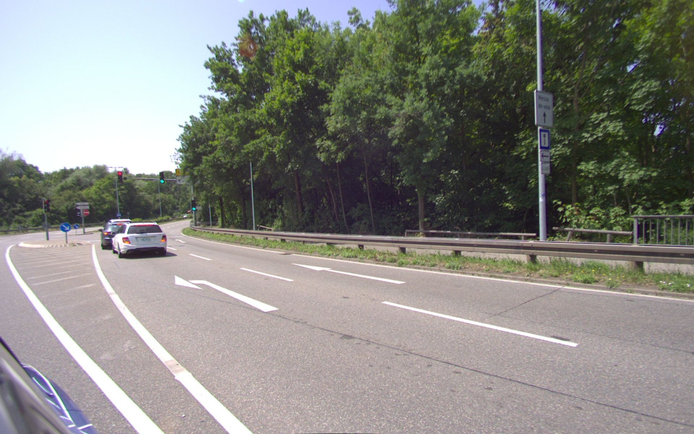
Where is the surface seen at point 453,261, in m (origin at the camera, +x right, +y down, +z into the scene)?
(3.00, 1.20, 9.69)

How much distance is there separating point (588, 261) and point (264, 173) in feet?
80.8

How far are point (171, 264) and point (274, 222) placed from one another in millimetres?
15414

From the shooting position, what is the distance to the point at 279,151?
17288mm

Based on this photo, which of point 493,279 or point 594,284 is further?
point 493,279

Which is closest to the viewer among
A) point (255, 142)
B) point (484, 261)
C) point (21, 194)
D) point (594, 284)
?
point (594, 284)

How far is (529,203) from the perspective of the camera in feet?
41.4

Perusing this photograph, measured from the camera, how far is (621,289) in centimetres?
664

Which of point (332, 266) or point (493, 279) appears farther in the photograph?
point (332, 266)

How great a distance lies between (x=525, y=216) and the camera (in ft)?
51.8

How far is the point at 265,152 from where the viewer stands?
62.8 ft

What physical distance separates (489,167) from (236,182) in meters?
23.2

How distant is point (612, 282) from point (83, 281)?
1190cm

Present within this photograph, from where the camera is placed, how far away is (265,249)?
17.5 metres

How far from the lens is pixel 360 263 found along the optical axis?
38.4 feet

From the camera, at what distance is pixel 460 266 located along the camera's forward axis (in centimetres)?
931

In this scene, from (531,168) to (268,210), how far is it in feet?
65.1

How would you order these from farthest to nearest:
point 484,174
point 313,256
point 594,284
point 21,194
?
point 21,194, point 484,174, point 313,256, point 594,284

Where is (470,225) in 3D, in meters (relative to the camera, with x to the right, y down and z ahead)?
(5.59, 0.42, 15.64)

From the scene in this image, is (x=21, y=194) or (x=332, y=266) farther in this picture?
(x=21, y=194)

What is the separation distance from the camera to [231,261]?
13.1 m

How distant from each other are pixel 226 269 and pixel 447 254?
7.05 meters

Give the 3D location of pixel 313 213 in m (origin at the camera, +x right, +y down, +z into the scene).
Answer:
(-1.89, -0.11, 24.03)
